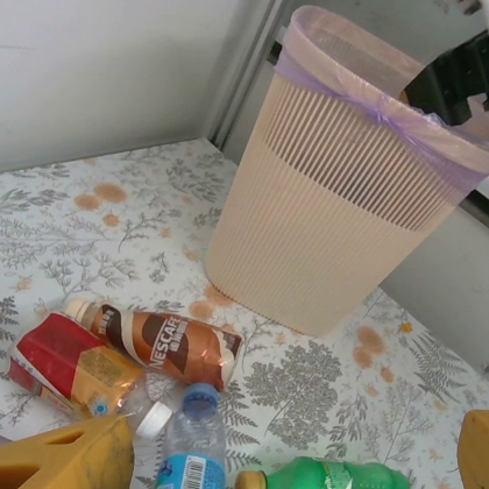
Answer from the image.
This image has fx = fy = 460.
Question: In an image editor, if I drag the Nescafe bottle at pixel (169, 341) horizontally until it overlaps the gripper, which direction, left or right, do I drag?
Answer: right

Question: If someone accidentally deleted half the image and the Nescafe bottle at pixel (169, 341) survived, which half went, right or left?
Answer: right

